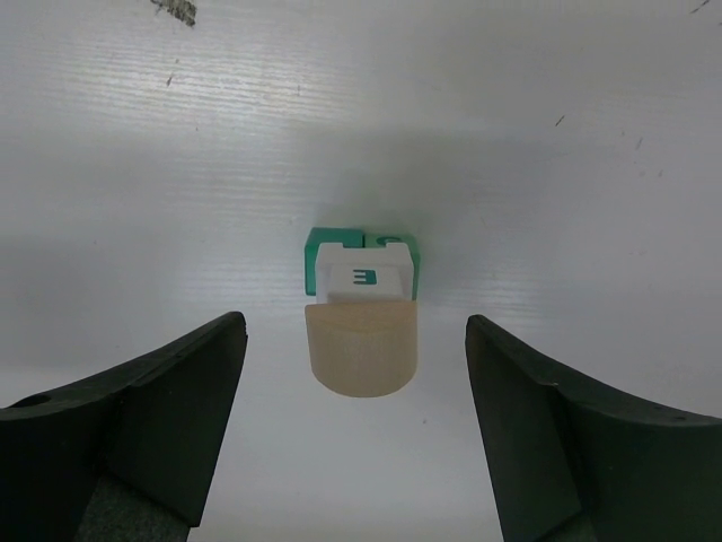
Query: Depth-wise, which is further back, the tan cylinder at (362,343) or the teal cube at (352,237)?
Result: teal cube
